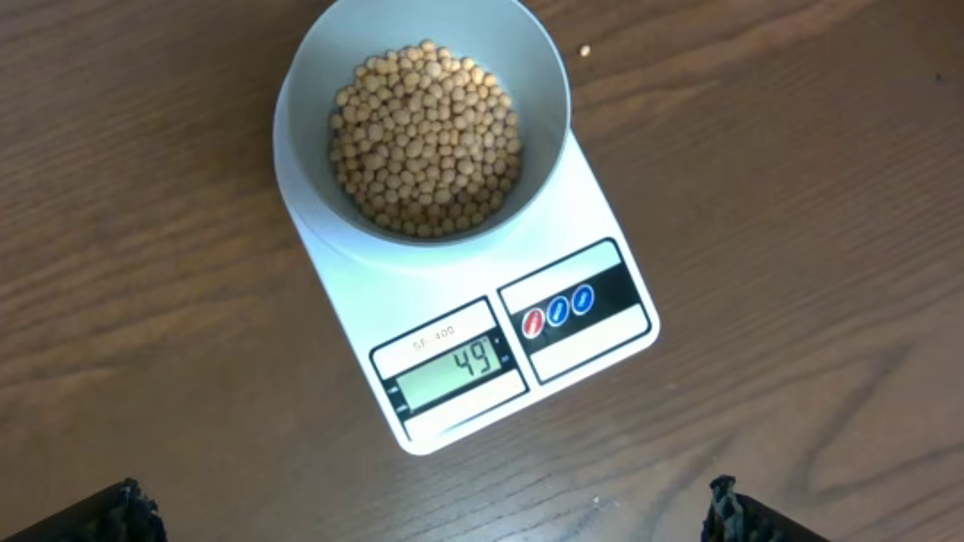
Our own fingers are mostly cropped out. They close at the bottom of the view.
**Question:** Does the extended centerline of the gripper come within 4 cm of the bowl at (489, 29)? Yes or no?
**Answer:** no

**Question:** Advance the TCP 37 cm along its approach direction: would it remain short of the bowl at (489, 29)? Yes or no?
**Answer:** no

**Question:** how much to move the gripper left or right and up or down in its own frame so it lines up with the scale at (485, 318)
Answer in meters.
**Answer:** right: 0.026 m, down: 0.058 m

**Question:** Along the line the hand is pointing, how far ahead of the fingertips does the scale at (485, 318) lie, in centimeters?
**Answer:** 19.8 cm

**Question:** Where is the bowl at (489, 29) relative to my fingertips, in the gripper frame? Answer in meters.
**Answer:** right: 0.025 m, up: 0.076 m, forward: 0.224 m

